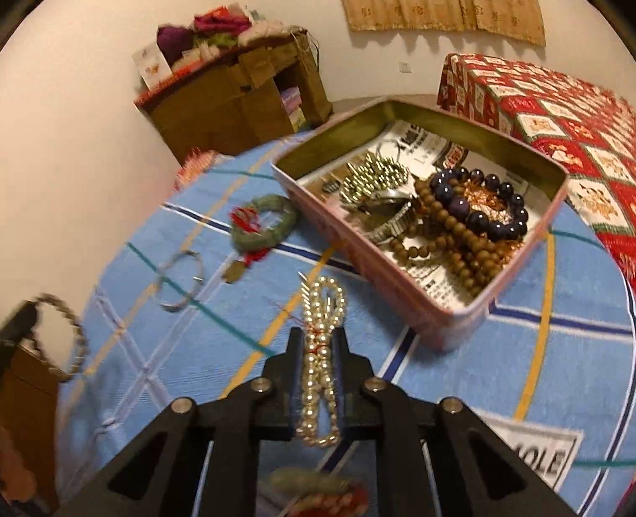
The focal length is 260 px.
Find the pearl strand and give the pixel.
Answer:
(321, 319)

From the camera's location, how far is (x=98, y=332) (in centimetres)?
20.6

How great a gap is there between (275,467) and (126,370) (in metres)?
0.167

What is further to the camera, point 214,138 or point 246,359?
point 214,138

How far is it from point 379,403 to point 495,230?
0.397ft

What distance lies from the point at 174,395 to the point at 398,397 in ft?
0.528

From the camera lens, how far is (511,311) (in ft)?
0.387

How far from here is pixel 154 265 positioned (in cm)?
24.7

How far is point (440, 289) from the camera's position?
143 millimetres

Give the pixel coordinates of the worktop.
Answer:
[530, 340]

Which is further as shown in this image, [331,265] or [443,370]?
[331,265]

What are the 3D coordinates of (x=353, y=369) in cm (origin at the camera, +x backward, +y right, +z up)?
(-8.8, 1.3, -4.1)

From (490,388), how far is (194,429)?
0.134 metres

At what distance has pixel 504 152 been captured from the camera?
0.152m

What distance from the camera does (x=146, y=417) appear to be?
5.38 inches

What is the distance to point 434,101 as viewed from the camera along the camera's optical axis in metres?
1.595

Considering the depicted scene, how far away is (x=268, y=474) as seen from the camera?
0.102 metres

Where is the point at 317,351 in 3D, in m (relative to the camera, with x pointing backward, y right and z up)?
(-0.116, 0.000, -0.044)

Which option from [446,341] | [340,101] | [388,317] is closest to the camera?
[446,341]
